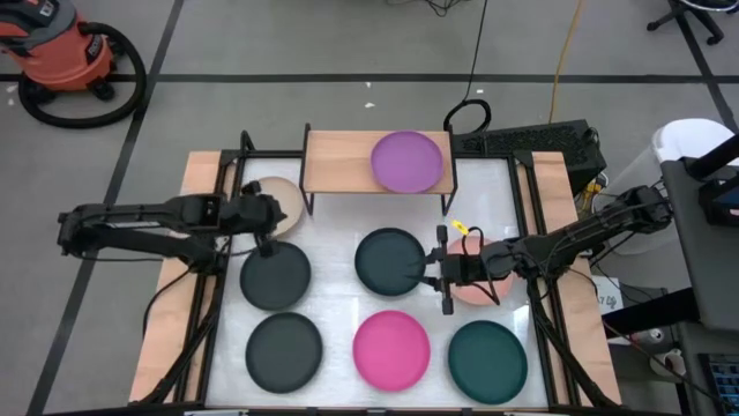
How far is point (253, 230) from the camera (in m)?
0.839
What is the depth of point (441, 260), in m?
0.762
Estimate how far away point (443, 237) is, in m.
0.747
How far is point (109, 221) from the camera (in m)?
0.699
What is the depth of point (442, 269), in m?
0.757
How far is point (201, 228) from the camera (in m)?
0.719
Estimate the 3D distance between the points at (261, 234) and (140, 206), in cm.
25.1
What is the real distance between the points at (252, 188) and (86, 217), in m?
0.319
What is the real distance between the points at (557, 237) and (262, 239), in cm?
63.2
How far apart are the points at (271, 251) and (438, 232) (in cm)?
37.7
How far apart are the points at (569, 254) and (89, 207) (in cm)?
102.8
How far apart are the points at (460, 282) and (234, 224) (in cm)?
45.6
